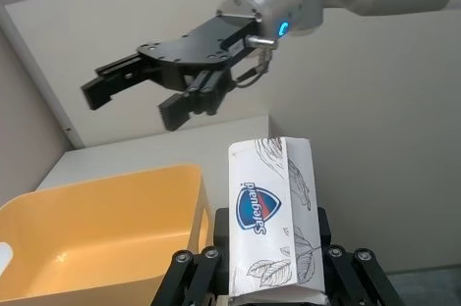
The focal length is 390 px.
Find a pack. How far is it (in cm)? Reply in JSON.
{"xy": [266, 229], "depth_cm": 14.5}
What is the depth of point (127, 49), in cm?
78.1
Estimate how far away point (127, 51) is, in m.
0.784
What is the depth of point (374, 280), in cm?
14.3
